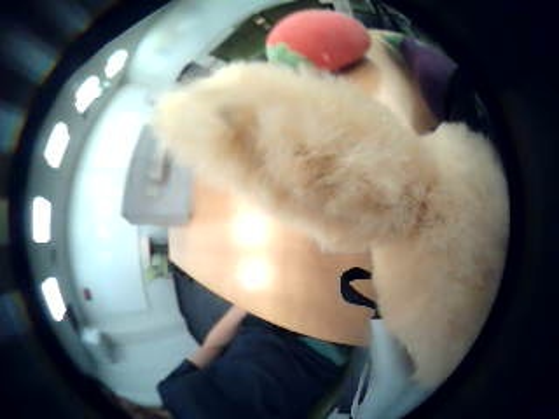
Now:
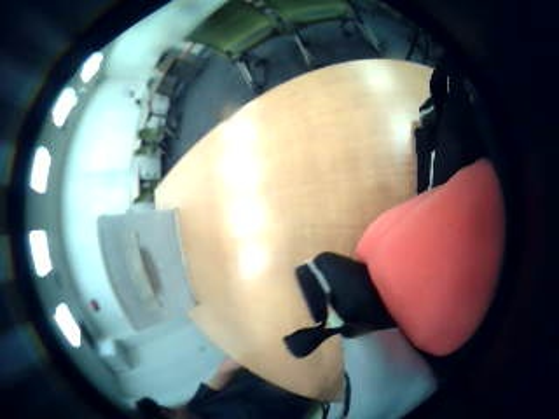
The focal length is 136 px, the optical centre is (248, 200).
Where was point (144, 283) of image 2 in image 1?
[156, 166]
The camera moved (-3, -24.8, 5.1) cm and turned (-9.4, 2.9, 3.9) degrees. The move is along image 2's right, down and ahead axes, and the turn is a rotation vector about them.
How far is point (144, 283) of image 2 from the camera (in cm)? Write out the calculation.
In image 1: (156, 166)
Lens distortion: too large to triangulate
Depth ≈ 17.6 cm
